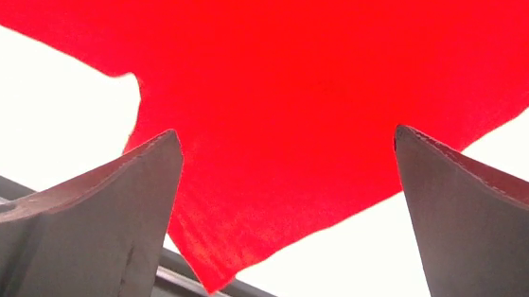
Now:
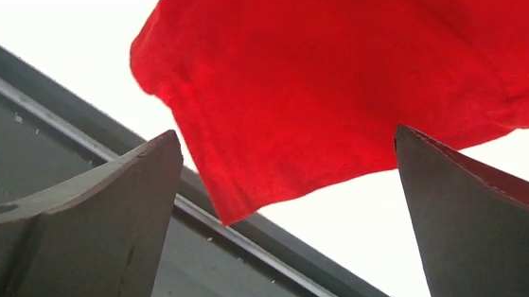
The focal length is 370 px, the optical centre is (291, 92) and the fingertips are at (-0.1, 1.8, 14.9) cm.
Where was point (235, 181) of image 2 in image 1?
[212, 256]
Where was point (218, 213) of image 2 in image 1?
[204, 284]
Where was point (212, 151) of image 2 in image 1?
[189, 236]
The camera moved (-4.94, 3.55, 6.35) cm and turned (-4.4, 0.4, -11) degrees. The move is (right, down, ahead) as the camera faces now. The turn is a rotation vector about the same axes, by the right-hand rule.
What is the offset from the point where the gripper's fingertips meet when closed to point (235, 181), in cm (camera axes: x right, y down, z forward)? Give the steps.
In image 1: (212, 256)
Lens distortion: small
With the camera's turn undone = (212, 256) rotated by (4.4, -0.4, 11) degrees = (185, 206)
Parallax in x = 185 − 235 = -50 px
Pixels from centre = 185 − 291 = -106 px
Depth = (focal length × move right − pixels from centre × move ahead) / parallax = (370 × (-4.94) − (-106) × 6.35) / (-50) = (-1827.8 − (-673.1)) / (-50) = -1154.7 / (-50) = 23.1 cm
Right of the camera = (x − centre x) × depth / focal length = (235 − 291) × 23.1 / 370 = -3.5 cm
Down from the camera = (y − centre y) × depth / focal length = (181 − 92) × 23.1 / 370 = 5.6 cm
From the fingertips = (right, down, depth) − fingertips = (-3.5, 5.6, 23.1) − (-0.1, 1.8, 14.9) = (-3.4, 3.8, 8.2) cm
Between the fingers? no
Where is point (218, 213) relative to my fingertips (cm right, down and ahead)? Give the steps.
In image 1: (204, 284)
Lens distortion: small
With the camera's turn undone = (204, 284) rotated by (4.4, -0.4, 11) degrees = (173, 230)
Parallax in x = 173 − 218 = -45 px
Pixels from centre = 173 − 291 = -118 px
Depth = (focal length × move right − pixels from centre × move ahead) / parallax = (370 × (-4.94) − (-118) × 6.35) / (-45) = (-1827.8 − (-749.3)) / (-45) = -1078.5 / (-45) = 24.0 cm
Right of the camera = (x − centre x) × depth / focal length = (218 − 291) × 24.0 / 370 = -4.7 cm
Down from the camera = (y − centre y) × depth / focal length = (213 − 92) × 24.0 / 370 = 7.8 cm
From the fingertips = (right, down, depth) − fingertips = (-4.7, 7.8, 24.0) − (-0.1, 1.8, 14.9) = (-4.6, 6.0, 9.1) cm
Between the fingers? no
